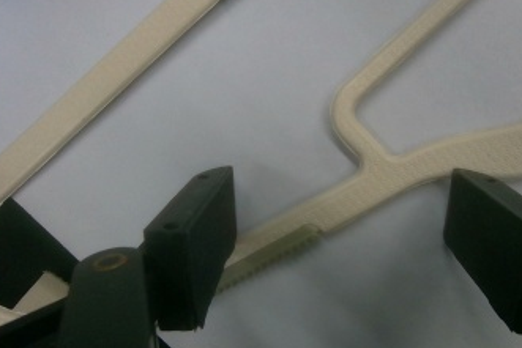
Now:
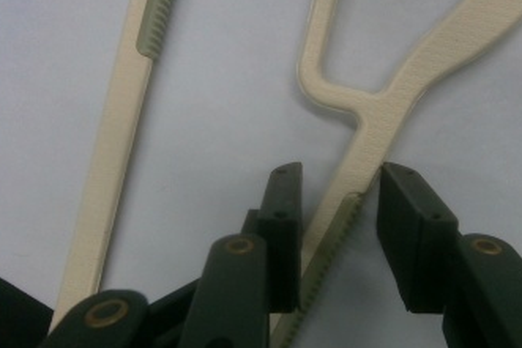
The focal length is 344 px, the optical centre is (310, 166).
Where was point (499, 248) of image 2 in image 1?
on the gripper
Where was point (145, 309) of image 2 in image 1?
on the gripper
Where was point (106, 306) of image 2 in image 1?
on the gripper
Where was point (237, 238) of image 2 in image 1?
on the gripper
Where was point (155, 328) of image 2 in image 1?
on the gripper
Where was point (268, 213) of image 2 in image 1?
on the gripper
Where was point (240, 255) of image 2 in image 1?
on the gripper
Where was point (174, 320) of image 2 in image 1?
on the gripper
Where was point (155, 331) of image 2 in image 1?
on the gripper
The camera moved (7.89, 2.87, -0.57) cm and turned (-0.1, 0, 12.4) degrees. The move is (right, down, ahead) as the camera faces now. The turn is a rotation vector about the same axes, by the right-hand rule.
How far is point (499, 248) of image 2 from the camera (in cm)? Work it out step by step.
In image 1: it moves with the camera, so can't triangulate
Depth by eye ≈ 6.5 cm
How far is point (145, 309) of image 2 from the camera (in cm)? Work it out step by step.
In image 1: it moves with the camera, so can't triangulate
Depth by eye ≈ 5.5 cm
